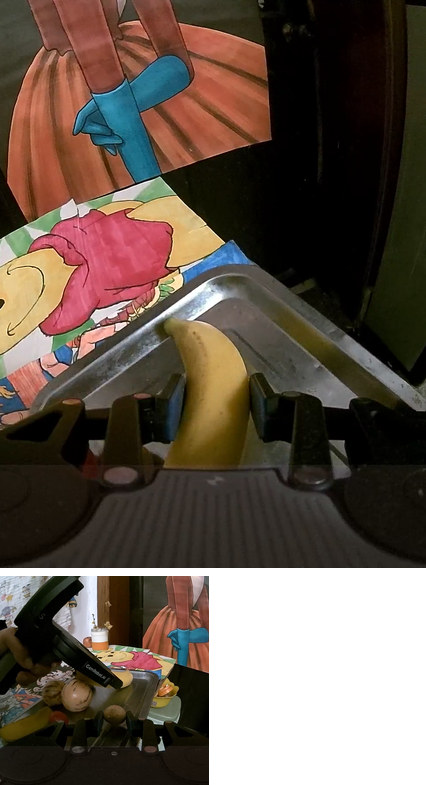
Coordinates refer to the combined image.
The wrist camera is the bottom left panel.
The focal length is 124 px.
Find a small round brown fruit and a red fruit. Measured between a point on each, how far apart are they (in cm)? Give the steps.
Small round brown fruit: pixel (114, 714), depth ≈ 13.4 cm
Red fruit: pixel (58, 716), depth ≈ 15.9 cm
Offset across the image ≈ 8.1 cm
Depth offset = 15.9 - 13.4 = 2.5 cm
Distance = sqrt(offset across the image^2 + depth offset^2) = sqrt(8.1^2 + 2.5^2) = 8.5 cm
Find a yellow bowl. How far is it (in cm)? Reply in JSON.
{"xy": [165, 700], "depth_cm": 55.4}
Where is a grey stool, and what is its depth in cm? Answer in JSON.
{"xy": [167, 712], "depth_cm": 57.1}
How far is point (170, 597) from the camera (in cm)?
51.4
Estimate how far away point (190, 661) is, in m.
0.616
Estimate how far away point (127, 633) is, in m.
0.747
